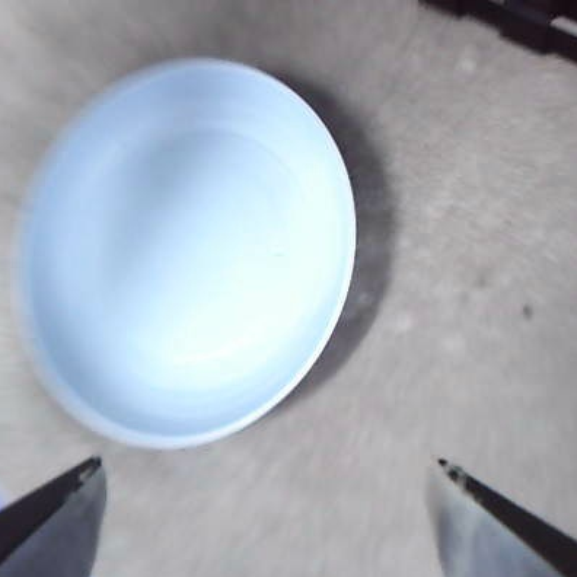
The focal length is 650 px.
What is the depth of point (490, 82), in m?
0.311
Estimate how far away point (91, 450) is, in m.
0.378
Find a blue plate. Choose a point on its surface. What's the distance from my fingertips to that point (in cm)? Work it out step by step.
Where the fingertips would meet: at (277, 474), depth ≈ 13.4 cm
Blue plate: at (185, 249), depth ≈ 36.2 cm
Ahead = object depth - fingertip depth = 36.2 - 13.4 = 22.8 cm
Right of the fingertips ≈ -5.1 cm
Down from the fingertips ≈ -8.0 cm
Total distance = √(ahead² + right² + down²) = √(22.8² + (-5.1)² + (-8.0)²) = 24.7 cm
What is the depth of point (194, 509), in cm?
35.0
